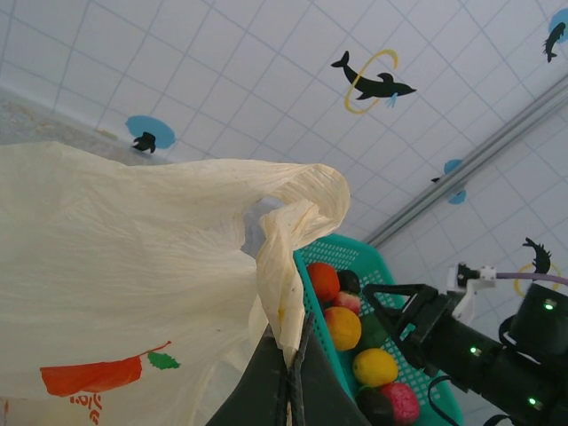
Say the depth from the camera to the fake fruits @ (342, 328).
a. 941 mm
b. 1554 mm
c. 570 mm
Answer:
c
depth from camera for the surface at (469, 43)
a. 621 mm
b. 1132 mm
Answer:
a
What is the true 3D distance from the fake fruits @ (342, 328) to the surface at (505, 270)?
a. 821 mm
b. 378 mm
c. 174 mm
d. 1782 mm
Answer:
b
